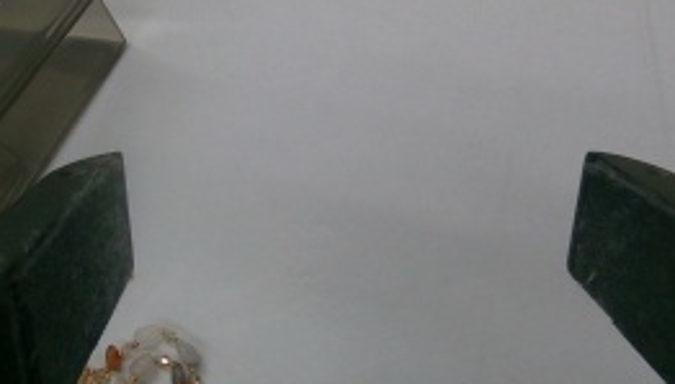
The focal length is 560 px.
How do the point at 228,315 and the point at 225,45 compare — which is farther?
the point at 225,45

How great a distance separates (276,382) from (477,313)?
6.5cm

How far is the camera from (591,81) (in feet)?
0.71

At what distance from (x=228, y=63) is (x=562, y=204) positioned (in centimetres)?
15.4

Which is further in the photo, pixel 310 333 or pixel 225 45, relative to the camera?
pixel 225 45

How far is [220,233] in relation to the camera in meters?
0.21

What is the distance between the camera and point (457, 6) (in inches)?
9.78

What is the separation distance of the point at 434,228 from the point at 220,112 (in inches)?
4.17

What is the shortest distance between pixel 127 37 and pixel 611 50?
0.732 ft

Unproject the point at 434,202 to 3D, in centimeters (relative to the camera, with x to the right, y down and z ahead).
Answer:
(3.3, 0.3, 19.8)

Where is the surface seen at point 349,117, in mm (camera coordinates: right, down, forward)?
(4, -30, 225)

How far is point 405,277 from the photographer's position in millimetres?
186

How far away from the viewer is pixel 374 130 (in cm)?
21.9

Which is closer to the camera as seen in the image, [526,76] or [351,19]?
[526,76]

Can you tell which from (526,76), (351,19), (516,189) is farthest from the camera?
(351,19)

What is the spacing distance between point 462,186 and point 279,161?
7.0cm

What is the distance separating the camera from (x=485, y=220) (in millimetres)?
192

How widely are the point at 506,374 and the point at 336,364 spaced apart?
4.9 cm

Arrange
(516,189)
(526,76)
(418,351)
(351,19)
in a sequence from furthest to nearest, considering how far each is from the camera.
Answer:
1. (351,19)
2. (526,76)
3. (516,189)
4. (418,351)

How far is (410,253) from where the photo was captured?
18.9cm

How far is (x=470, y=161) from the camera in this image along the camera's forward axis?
205 mm

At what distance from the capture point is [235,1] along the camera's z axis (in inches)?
10.88

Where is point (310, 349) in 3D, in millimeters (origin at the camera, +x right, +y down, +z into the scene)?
(-9, 49, 178)
